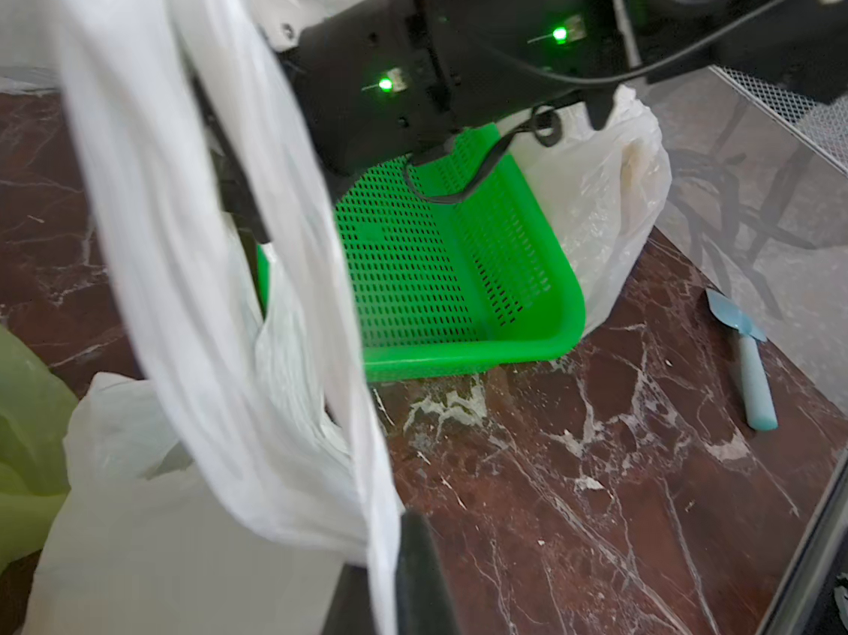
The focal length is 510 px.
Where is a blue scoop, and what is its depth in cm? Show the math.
Position in the image: (753, 374)
Edge pixels: (731, 301), (772, 429)
Apparent size = √((772 - 731)² + (429 - 301)²) = 134 px
Real size ≈ 15.6 cm
Depth = focal length × real size / apparent size = 510 × 15.6 / 134 = 59.4 cm
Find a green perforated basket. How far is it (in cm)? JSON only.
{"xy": [464, 280], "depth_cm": 52.4}
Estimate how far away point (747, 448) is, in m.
0.521
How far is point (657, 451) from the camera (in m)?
0.479
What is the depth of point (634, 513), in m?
0.428
